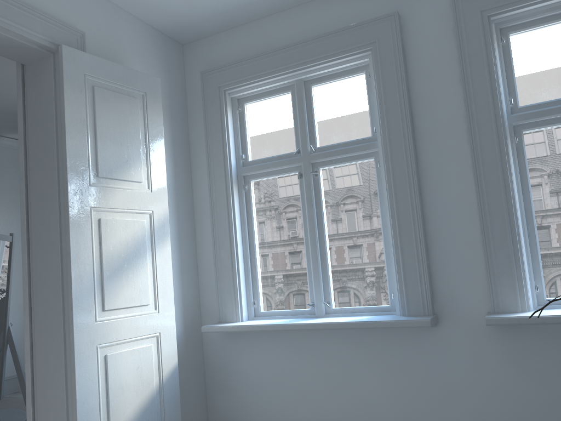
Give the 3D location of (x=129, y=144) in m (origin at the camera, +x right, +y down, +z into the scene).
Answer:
(-0.88, -0.43, 2.83)

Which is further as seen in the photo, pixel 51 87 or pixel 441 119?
pixel 441 119

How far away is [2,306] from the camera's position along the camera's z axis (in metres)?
3.31

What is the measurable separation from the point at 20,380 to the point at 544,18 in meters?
3.99

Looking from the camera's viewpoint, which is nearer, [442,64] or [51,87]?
[51,87]

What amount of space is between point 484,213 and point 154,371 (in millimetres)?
2031

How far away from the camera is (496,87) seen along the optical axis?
2616mm

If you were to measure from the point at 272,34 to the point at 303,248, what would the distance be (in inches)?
58.0

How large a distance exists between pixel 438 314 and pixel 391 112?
47.1 inches

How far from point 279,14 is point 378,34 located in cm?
76

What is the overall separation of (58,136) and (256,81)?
4.43 ft

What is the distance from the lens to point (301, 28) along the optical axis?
322cm

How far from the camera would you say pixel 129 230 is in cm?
275

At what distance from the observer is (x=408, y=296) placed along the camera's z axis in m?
2.76

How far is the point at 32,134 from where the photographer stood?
8.62ft

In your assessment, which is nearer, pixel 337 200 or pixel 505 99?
pixel 505 99

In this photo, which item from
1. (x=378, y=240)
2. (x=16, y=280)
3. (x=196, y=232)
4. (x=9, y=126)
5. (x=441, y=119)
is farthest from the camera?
(x=16, y=280)

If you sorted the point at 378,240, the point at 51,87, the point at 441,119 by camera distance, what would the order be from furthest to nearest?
the point at 378,240, the point at 441,119, the point at 51,87

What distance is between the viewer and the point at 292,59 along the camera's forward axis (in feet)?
10.4

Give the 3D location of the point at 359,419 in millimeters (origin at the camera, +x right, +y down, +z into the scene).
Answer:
(474, 1194, 2907)

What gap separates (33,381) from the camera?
255cm

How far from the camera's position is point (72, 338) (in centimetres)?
241

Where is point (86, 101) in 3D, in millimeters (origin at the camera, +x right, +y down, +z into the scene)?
(-1051, -642, 2637)
